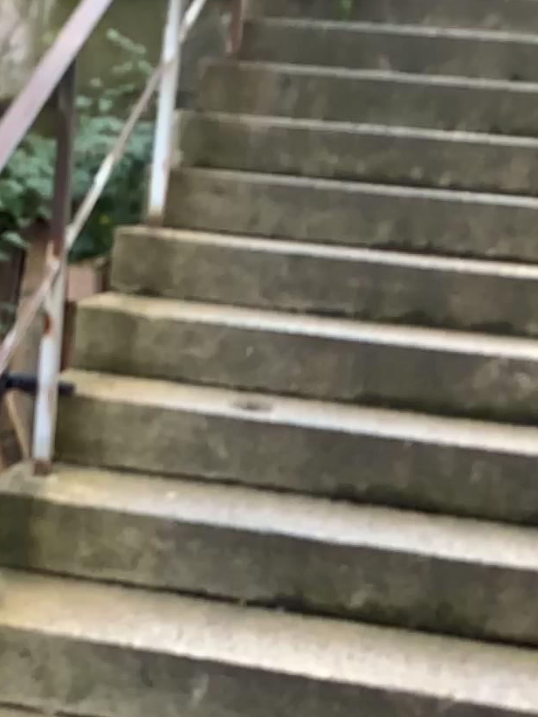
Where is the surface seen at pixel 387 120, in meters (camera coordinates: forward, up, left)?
(4.53, 0.76, -0.38)

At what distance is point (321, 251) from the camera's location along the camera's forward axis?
3768 millimetres

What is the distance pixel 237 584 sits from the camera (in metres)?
2.77

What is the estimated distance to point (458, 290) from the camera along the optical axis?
369cm

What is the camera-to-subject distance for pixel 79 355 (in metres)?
3.42

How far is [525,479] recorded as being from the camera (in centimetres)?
303

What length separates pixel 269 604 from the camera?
273 centimetres

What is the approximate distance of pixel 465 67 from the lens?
491 cm

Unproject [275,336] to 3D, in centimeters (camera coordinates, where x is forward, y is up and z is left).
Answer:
(339, 5, -2)

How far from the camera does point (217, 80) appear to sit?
4.56 metres

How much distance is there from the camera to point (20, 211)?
474cm
